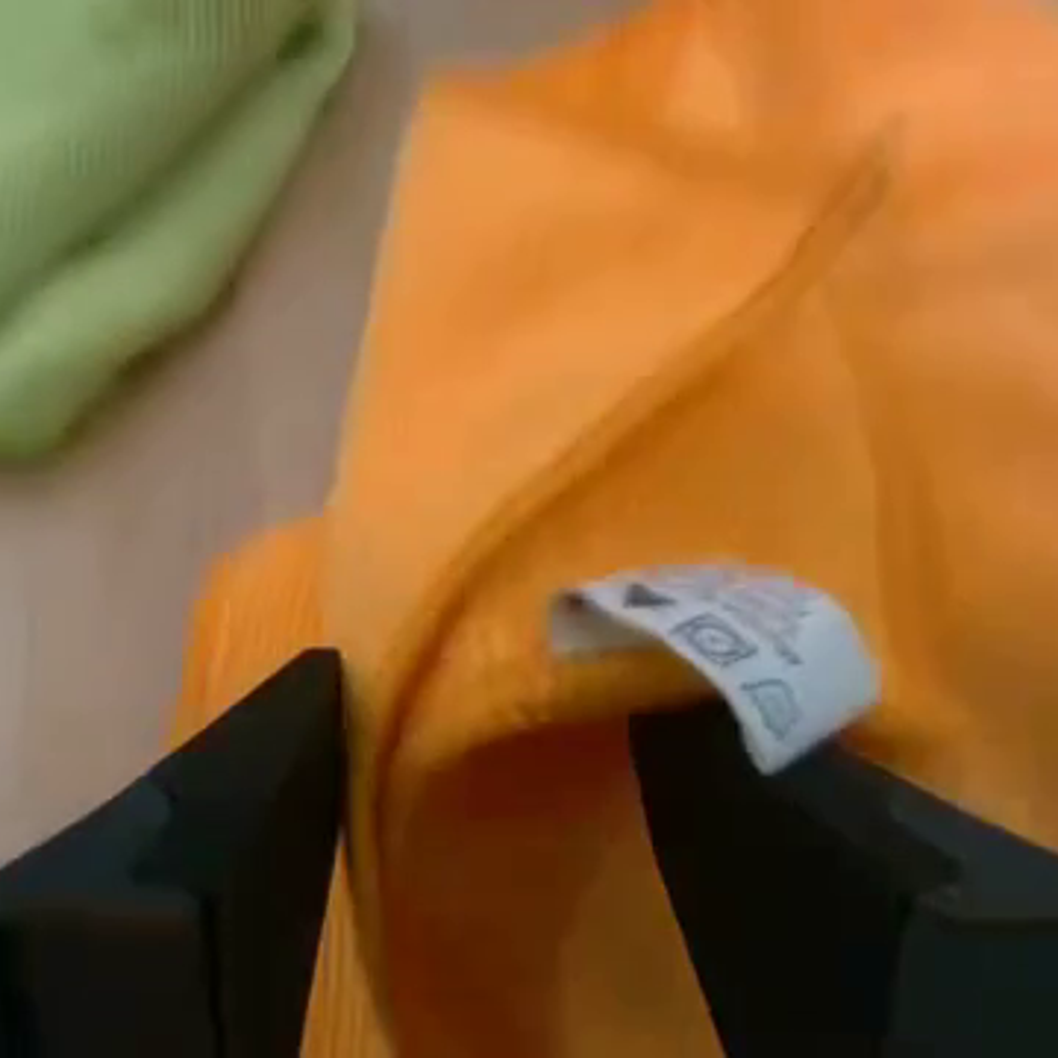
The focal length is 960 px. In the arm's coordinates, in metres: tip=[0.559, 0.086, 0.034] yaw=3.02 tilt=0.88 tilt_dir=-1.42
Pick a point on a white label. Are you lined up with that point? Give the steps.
White label: at (727, 648)
Going straight down, the gripper lands at: (509, 682)
Gap right in the image ≈ 0.024 m
Gap up in the image ≈ -0.006 m (as if seen from straight overhead; perspective puts the point's pixel above the landing spot)
Image right, in the arm's axes = (cos(yaw), sin(yaw)) = (cos(3.02), sin(3.02)) = (-0.993, 0.121)
Image up, in the arm's axes = (-sin(yaw), cos(yaw)) = (-0.121, -0.993)
Move = gap right · image right + gap up · image up = 0.024 · (-0.993, 0.121) + (-0.006) · (-0.121, -0.993) = (-0.023, 0.009) m
Target = tip + move = (0.559, 0.086) + (-0.023, 0.009) = (0.536, 0.095) m
Distance to move = √((-0.023)² + 0.009²) = 0.025 m
Lined up (within 0.02 m)? 0.025 ≥ 0.02, so no
